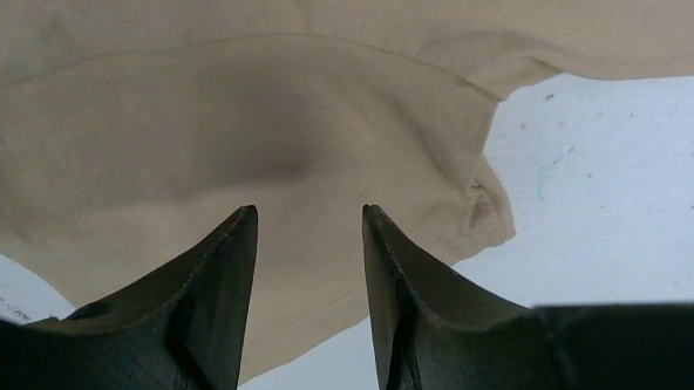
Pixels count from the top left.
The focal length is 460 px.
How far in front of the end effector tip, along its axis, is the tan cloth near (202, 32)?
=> approximately 42 millimetres
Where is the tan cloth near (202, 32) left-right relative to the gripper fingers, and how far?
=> 34 millimetres to the left
